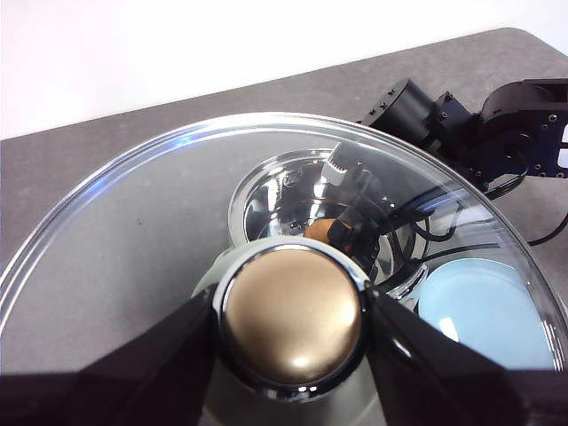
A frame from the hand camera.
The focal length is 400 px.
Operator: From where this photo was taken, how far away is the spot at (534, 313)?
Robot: 19 cm
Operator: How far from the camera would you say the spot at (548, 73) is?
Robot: 94 cm
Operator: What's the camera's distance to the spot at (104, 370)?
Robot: 8 cm
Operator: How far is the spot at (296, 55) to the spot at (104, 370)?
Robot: 89 cm
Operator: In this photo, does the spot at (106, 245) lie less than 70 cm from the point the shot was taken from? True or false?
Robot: True
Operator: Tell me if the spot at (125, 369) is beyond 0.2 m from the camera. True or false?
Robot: False
